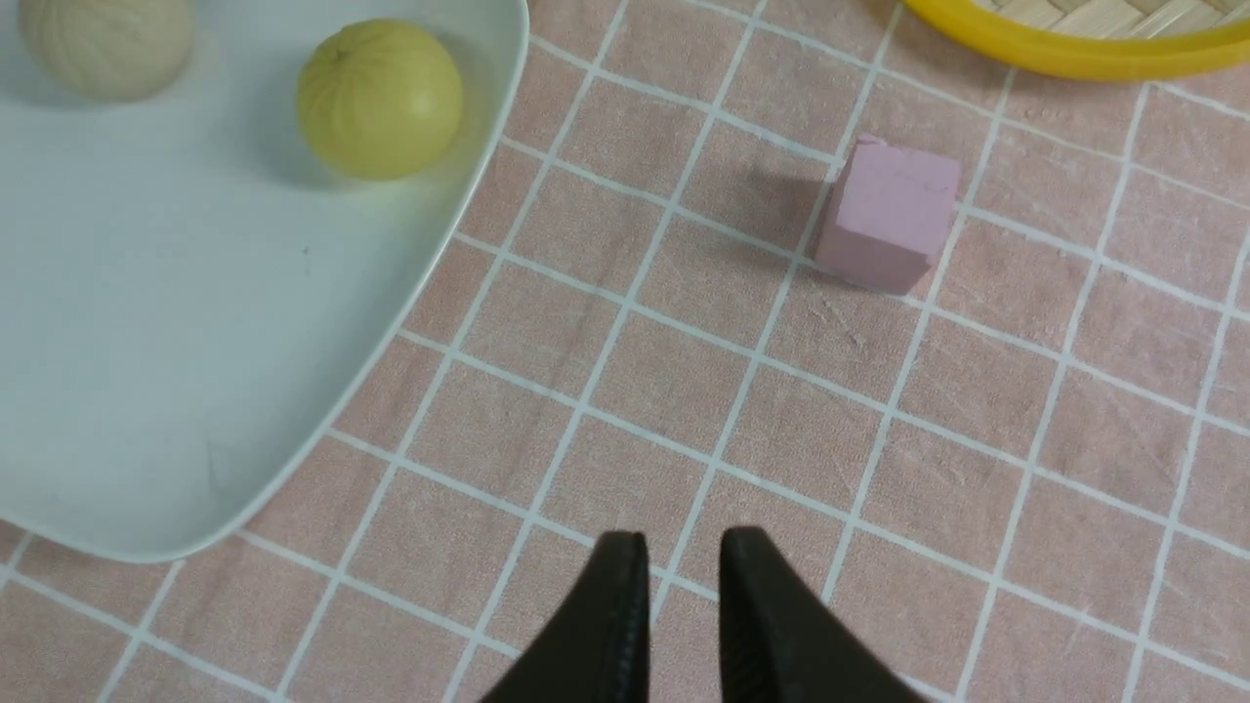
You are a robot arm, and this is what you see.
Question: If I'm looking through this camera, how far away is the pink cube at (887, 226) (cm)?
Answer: The pink cube at (887, 226) sits about 27.8 centimetres away.

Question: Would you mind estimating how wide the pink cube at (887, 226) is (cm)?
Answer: I'd put it at 3.7 centimetres.

